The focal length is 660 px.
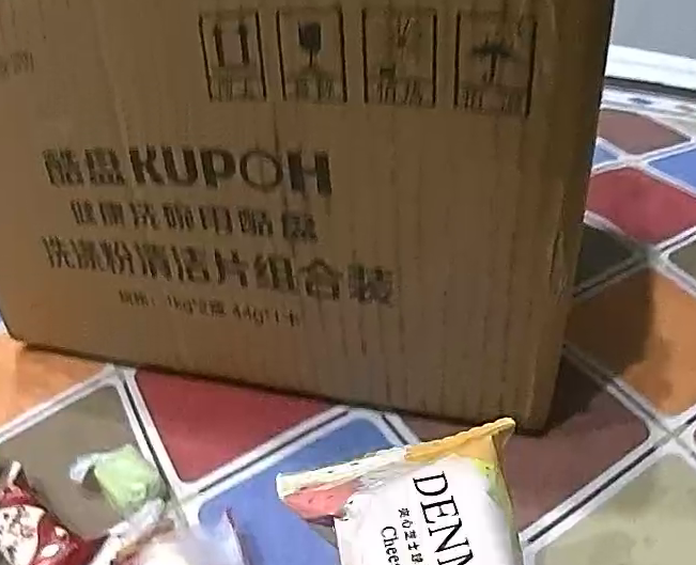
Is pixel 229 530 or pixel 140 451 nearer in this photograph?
pixel 229 530

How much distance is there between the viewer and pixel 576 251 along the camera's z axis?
0.532 ft

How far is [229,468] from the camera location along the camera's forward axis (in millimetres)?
212

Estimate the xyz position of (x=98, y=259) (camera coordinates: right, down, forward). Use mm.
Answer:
(-87, -11, 220)

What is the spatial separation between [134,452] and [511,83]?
162mm

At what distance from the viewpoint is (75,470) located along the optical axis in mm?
210

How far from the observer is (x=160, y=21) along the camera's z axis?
0.158 m

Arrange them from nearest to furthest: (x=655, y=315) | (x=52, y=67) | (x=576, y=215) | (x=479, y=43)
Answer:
(x=479, y=43) < (x=576, y=215) < (x=52, y=67) < (x=655, y=315)

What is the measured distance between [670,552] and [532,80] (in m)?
0.138

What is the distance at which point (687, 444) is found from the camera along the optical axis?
0.195m

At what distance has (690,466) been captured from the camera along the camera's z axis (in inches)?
7.41

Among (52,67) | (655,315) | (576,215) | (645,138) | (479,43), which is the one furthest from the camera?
(645,138)

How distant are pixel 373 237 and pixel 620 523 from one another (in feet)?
0.365

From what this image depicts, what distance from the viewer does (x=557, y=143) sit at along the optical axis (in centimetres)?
14.4

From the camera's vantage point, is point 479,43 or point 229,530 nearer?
point 479,43

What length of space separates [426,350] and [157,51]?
0.116 metres

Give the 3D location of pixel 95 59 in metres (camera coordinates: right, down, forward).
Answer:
(-0.073, -0.065, 0.171)

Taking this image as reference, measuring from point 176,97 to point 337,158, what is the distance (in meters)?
0.048

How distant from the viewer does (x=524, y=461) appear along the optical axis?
0.199 metres

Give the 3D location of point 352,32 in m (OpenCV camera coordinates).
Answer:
(-0.001, -0.058, 0.144)

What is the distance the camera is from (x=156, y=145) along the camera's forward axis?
0.598 ft

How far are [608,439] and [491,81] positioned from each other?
0.128 metres

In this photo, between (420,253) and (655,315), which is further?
(655,315)
